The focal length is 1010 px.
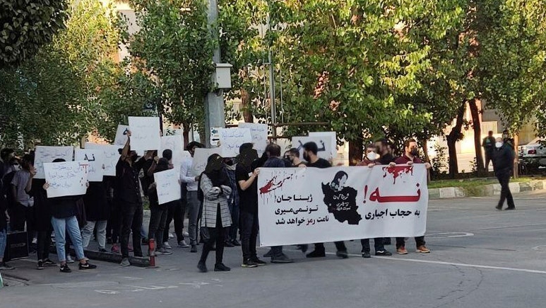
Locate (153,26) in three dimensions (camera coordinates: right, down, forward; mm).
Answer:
(-3537, -3765, 30080)

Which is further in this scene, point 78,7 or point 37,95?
point 78,7

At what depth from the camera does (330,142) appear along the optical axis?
85.8 feet

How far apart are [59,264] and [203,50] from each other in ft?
39.9

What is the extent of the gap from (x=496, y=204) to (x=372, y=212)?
1184 cm

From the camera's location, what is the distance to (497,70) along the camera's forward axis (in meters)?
37.7

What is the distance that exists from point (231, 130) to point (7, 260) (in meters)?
5.25

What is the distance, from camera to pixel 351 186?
17182mm

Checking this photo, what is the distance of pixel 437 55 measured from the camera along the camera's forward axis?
36.6m

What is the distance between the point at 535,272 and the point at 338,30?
19.8 meters

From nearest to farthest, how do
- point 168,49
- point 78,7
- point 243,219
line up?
point 243,219 → point 168,49 → point 78,7

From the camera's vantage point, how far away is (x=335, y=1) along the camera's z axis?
107 ft

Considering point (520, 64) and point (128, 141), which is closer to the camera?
point (128, 141)

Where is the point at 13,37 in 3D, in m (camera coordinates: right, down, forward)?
(-4.17, -1.86, 16.32)

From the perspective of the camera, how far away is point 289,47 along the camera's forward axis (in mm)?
34071

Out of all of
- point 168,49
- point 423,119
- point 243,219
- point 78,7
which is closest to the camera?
point 243,219

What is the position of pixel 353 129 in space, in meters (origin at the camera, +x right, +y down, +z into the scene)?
(2.74, -0.84, 34.41)

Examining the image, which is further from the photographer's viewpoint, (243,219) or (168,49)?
(168,49)

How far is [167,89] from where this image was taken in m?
30.9

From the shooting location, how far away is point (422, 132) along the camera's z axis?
3927 centimetres

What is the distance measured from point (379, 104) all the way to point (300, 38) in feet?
11.1

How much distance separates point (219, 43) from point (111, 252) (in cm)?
856

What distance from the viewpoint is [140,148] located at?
18.1 meters
